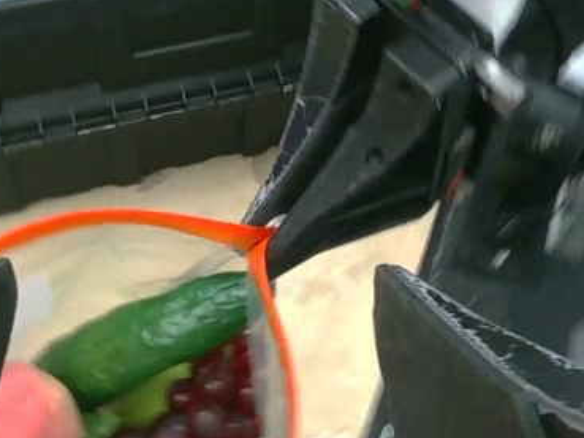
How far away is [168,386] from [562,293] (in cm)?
37.2

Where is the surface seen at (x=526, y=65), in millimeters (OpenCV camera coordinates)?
(78, -52, 233)

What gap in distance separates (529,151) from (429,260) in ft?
0.399

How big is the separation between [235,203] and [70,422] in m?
0.327

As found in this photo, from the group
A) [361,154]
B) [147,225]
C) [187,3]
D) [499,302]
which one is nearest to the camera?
[361,154]

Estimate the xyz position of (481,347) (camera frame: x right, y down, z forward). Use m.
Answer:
(0.026, 0.018, 0.100)

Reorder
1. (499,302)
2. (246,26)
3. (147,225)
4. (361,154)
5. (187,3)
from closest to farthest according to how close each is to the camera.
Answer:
(361,154), (147,225), (187,3), (246,26), (499,302)

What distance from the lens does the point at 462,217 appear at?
1.998 ft

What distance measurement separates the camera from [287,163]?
26.7cm

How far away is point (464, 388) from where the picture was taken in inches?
3.87

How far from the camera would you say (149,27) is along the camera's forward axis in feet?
1.555

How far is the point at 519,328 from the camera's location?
0.556 metres

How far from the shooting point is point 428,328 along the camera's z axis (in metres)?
0.115

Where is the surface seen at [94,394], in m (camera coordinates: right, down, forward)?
(-0.094, 0.083, 0.322)

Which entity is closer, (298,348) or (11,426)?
(11,426)

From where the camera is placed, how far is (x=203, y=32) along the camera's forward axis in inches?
19.50

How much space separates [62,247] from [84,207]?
0.325 metres

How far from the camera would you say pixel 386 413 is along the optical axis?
0.508 metres

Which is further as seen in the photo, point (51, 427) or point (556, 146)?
point (556, 146)

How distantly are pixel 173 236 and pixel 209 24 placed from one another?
260 mm

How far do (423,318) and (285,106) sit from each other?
477mm

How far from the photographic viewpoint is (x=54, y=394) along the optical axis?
0.296 meters

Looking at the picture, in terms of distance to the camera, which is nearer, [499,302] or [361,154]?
[361,154]
